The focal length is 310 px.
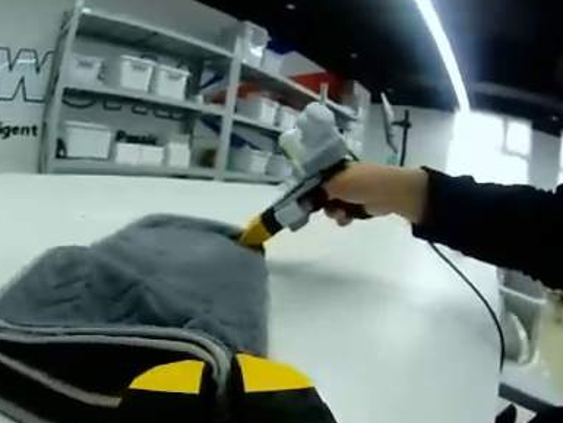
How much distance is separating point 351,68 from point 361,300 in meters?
5.024

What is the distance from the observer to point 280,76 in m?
3.153

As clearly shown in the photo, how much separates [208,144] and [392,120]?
197.8cm

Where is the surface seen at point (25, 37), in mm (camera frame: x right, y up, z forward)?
(-1978, 1489, 1592)

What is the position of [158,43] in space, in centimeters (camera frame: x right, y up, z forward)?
(-100.7, 150.2, 230.1)

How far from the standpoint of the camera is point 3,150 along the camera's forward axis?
67.31 inches

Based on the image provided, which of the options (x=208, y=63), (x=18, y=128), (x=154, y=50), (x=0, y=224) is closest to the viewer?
(x=0, y=224)

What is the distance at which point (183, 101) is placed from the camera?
2349 mm

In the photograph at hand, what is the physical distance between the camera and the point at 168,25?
262.6cm

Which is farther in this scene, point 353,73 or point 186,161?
point 353,73

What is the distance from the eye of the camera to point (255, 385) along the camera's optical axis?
0.084m

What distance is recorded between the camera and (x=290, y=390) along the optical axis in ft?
0.273

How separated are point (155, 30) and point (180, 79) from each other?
47.6 centimetres

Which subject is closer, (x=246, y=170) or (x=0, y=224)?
(x=0, y=224)

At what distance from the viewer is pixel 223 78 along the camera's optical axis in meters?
3.246

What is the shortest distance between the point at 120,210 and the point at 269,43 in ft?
12.793

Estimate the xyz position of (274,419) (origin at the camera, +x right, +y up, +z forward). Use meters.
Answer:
(0.001, -0.053, 0.068)

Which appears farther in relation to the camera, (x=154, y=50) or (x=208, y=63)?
(x=208, y=63)

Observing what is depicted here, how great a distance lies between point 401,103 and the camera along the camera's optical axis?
5.523m

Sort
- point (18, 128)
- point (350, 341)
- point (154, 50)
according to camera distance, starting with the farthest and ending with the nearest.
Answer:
point (154, 50) > point (18, 128) > point (350, 341)

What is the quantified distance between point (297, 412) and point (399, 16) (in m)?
3.909

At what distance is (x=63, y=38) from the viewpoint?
184.8 cm

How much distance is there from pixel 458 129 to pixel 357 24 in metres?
2.770
